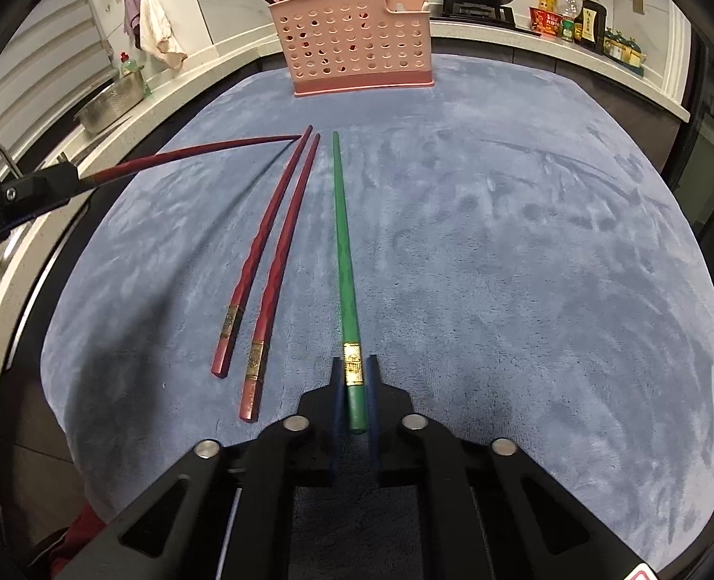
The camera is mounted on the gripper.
If I'm looking through this camera, how far away is the green chopstick located at (343, 244)?
a. 6.5 inches
b. 3.7 inches
a

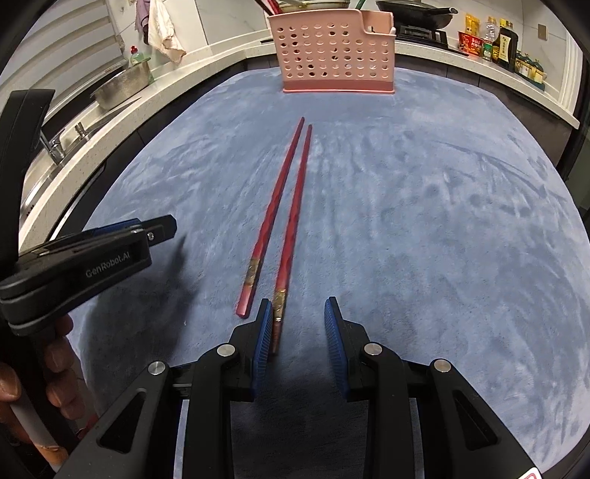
If I'm looking through this camera, how far away is the surface at (196, 329)?
a. 9.8 inches
b. 32.3 inches
c. 5.4 inches
d. 17.8 inches
c

